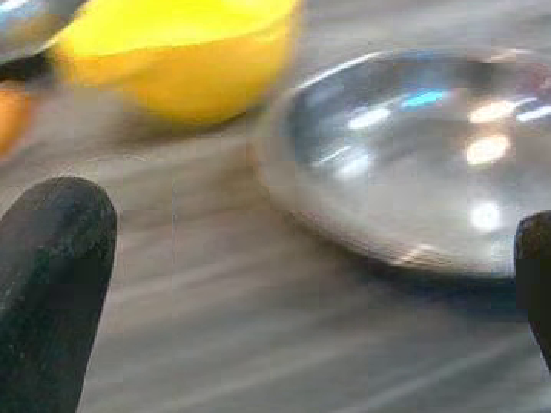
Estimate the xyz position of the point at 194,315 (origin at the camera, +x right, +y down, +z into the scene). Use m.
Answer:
(-0.028, 0.038, 0.221)

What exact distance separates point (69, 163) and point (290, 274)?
0.131 m

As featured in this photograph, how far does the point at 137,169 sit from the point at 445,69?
0.152m

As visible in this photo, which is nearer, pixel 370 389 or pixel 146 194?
pixel 370 389

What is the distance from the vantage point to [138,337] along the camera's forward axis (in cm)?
21.5

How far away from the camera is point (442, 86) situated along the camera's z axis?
0.959ft

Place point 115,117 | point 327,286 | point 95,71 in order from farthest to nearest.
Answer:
point 115,117 → point 95,71 → point 327,286

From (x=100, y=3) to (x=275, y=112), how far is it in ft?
0.388

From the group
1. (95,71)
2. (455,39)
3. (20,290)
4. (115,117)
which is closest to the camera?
(20,290)

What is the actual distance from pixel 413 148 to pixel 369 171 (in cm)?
2.5

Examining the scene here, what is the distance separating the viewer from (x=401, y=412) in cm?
18.9

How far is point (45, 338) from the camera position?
73mm

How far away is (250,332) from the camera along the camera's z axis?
0.214 meters

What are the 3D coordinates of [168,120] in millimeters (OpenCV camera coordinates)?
(-55, -44, 322)

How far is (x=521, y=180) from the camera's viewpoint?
0.260 metres

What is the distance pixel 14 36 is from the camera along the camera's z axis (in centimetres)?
35.4

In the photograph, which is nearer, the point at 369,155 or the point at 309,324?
the point at 309,324

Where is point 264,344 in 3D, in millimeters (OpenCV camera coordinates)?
(-3, 46, 210)

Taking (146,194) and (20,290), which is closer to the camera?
(20,290)

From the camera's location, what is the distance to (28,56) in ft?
1.177

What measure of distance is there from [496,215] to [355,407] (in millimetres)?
102

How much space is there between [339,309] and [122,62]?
0.461 ft

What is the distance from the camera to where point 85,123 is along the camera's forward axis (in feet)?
1.070
